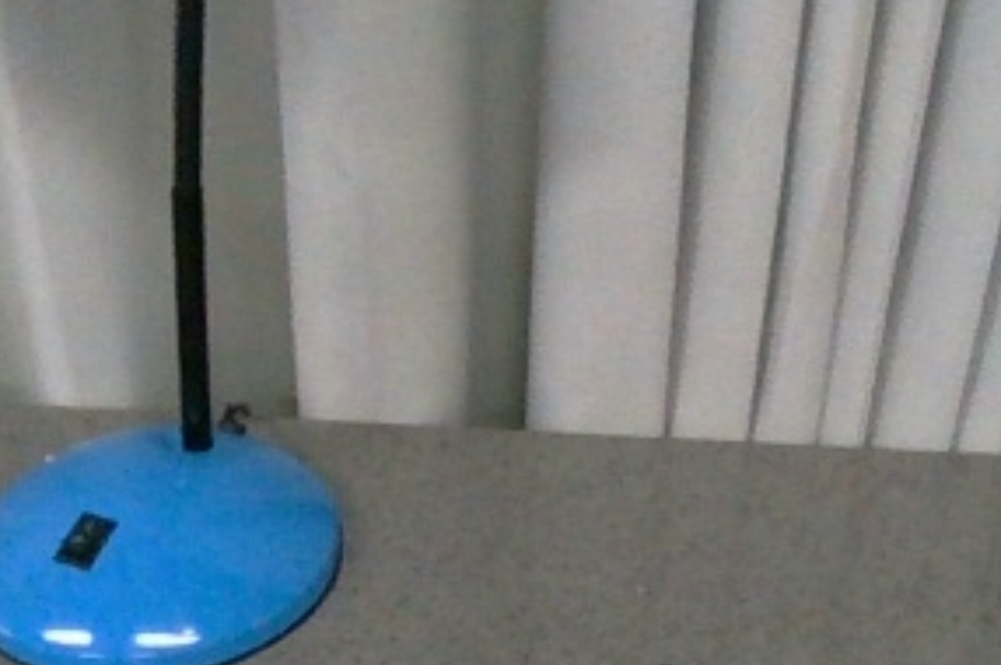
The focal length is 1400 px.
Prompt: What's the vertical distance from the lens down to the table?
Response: The camera is at 0.336 meters.

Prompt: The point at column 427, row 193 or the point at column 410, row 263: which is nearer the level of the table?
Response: The point at column 410, row 263 is lower.

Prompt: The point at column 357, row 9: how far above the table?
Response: It's 0.188 meters up.

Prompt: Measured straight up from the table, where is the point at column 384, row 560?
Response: Its height is 0.000 meters.

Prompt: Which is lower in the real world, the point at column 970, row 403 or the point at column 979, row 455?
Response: The point at column 979, row 455 is lower.

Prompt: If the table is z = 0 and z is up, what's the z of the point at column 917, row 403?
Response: Its height is 0.024 meters.

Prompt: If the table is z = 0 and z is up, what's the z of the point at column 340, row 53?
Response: Its height is 0.172 meters.

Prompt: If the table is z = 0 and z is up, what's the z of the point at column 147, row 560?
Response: Its height is 0.026 meters.

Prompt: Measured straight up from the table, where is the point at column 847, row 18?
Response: Its height is 0.193 meters.

